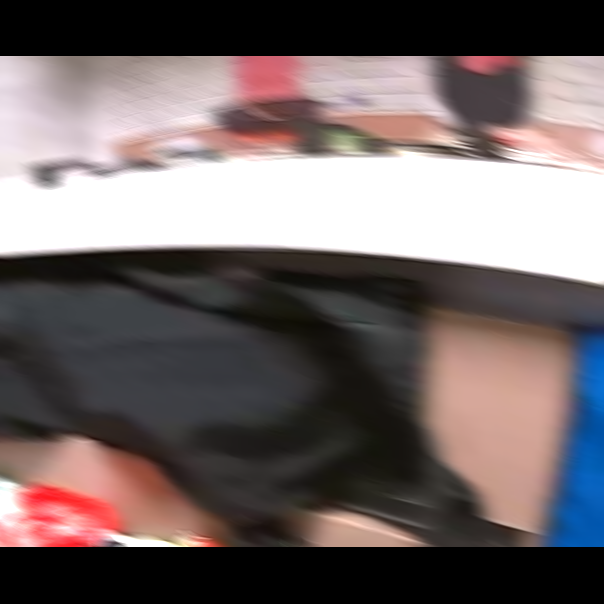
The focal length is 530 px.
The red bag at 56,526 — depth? 37.9cm.
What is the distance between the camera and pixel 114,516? 41.3cm.
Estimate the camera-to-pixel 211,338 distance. 33.5cm.
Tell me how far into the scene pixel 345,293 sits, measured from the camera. 29.3cm.
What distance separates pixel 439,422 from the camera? 30.4cm.
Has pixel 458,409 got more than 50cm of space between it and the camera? No.
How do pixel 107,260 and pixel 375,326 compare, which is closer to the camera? Pixel 375,326.
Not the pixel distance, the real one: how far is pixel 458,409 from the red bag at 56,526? 33.8cm.
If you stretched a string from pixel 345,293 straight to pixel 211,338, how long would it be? 9.7cm.
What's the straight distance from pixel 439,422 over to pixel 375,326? 8.2cm.
